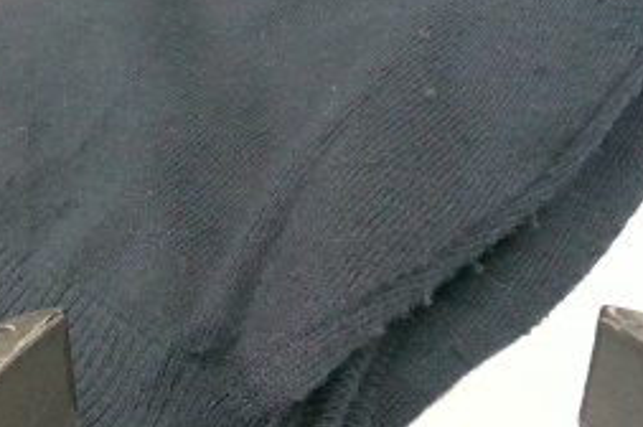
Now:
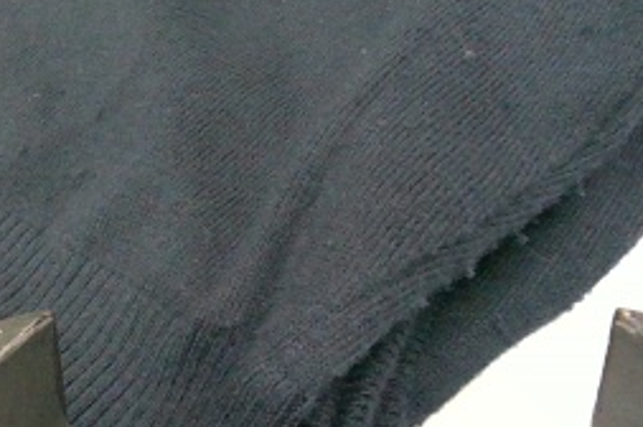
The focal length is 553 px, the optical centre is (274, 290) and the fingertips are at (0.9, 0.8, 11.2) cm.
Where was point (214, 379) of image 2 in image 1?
[186, 403]
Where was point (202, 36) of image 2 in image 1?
[182, 72]
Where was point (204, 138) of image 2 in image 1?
[181, 170]
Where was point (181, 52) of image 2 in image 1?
[161, 87]
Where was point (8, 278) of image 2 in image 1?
out of view
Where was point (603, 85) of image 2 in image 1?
[554, 122]
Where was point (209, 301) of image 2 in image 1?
[183, 327]
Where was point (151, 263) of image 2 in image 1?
[129, 290]
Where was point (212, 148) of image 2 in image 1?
[188, 180]
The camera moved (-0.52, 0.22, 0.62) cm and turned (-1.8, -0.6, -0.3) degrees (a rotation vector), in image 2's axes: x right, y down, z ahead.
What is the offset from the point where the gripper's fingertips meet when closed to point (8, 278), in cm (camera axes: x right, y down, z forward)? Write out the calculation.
In image 1: out of view, so can't triangulate
Estimated depth ~ 15.7 cm
Right of the camera = (x - centre x) * depth / focal length = (8 - 274) * 15.7 / 553 = -7.6 cm
Down from the camera = (y - centre y) * depth / focal length = (278 - 290) * 15.7 / 553 = -0.3 cm
Offset = (right, down, depth) - fingertips = (-7.6, -0.3, 15.7) - (0.9, 0.8, 11.2) = (-8.5, -1.1, 4.5) cm
Between the fingers? no
